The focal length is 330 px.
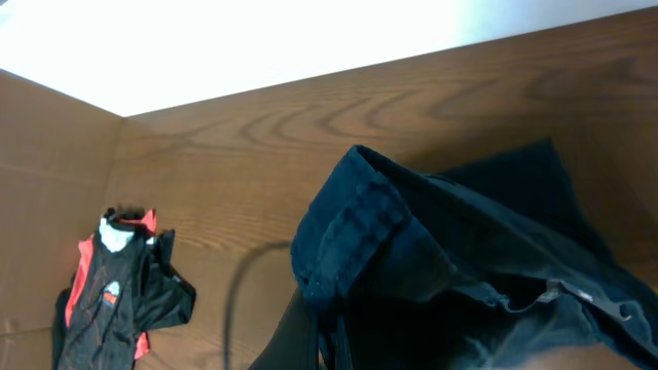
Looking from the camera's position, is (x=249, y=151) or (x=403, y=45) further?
(x=249, y=151)

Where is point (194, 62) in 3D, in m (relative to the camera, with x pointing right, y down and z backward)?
(-0.262, -0.243, -0.663)

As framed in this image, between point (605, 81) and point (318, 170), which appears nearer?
point (605, 81)

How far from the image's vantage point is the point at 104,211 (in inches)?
37.47

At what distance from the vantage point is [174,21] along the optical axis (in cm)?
54.7

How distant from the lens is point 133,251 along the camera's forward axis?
2.595ft

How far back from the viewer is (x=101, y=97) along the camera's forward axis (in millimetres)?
886

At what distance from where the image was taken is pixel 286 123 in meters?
0.675

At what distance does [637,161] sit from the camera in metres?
0.386

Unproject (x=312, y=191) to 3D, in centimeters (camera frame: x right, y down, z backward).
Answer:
(-2.5, 1.5, -60.4)

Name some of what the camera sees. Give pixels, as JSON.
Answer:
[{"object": "garment", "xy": [350, 226]}]

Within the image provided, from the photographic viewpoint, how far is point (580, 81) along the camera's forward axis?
0.433 meters

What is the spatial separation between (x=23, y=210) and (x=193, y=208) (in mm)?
453

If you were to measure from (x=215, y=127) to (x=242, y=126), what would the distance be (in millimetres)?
87

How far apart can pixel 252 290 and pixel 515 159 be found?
486mm

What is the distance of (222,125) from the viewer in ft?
2.537

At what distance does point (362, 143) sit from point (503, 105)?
0.723ft

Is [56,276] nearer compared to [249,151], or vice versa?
[249,151]
